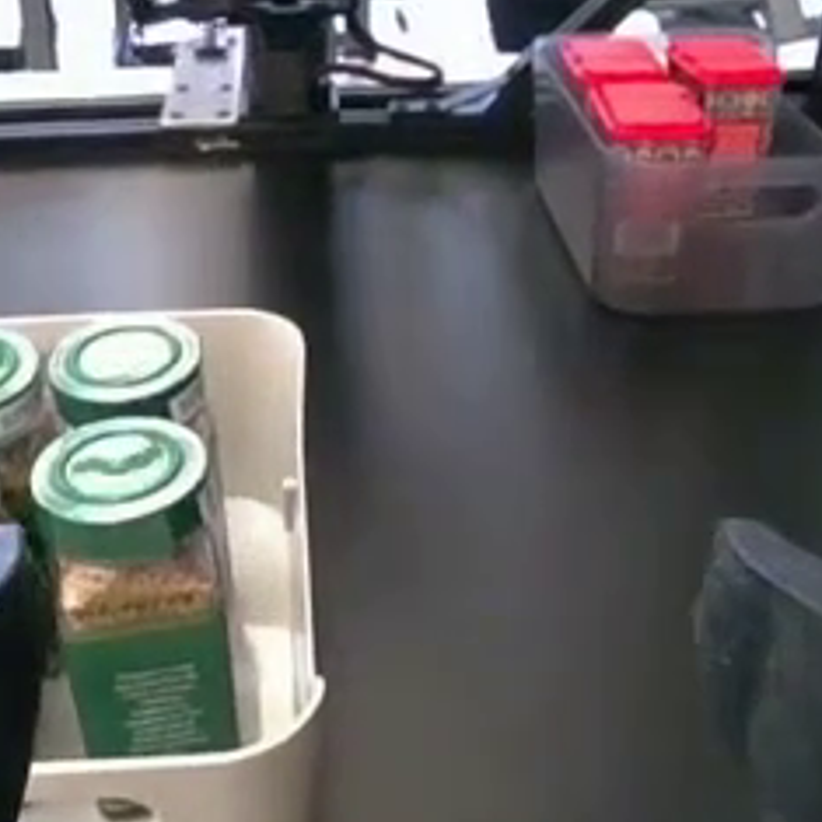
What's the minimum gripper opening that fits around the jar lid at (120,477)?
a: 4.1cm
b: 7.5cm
a
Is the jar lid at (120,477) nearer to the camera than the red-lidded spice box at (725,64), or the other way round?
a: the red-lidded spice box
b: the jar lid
b
